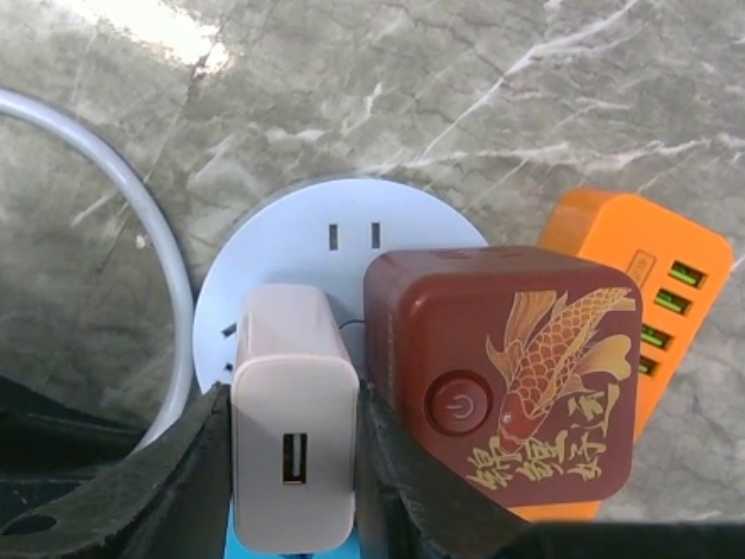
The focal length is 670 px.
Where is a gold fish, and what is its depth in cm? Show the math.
Location: (543, 367)
Edges: (503, 374), (625, 357)
Apparent size = sqrt((625 - 503)^2 + (374 - 357)^2) = 123 px
Actual size ≈ 2.8 cm
Distance from the camera = focal length * actual size / apparent size = 670 * 2.8 / 123 = 15.3 cm
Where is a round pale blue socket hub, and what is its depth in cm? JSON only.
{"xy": [321, 232], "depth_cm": 19.6}
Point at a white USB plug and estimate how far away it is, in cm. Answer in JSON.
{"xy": [294, 379], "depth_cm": 13.8}
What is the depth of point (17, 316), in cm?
22.3
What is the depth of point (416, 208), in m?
0.20
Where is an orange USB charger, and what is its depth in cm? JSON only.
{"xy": [678, 260], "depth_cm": 20.4}
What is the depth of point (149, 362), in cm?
23.1
